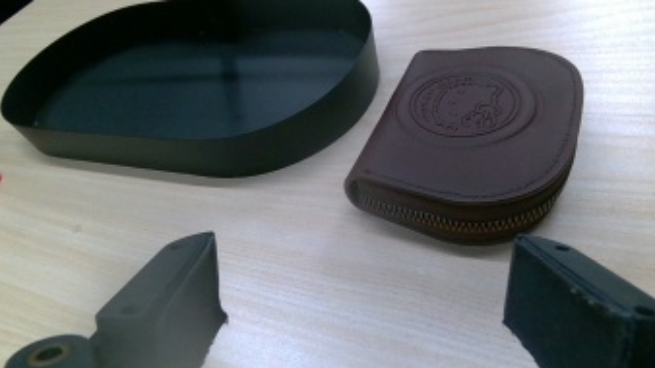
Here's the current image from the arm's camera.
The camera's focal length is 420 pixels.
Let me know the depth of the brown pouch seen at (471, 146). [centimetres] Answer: About 17 cm.
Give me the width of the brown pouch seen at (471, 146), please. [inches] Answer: About 3 in.
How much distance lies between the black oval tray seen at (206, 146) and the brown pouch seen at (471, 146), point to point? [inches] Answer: About 5 in.
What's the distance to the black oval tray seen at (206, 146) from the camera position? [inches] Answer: About 9 in.
